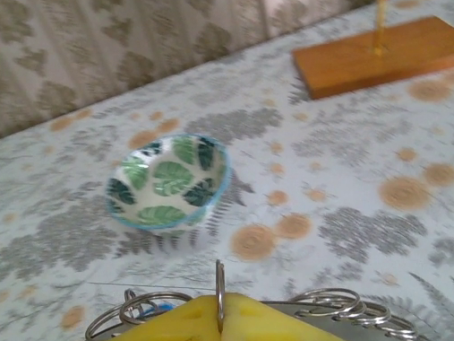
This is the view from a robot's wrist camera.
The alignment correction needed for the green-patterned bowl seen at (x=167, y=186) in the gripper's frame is 2.2 inches left and 3.8 inches down.
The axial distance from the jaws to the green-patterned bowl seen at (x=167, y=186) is 10.8 inches.
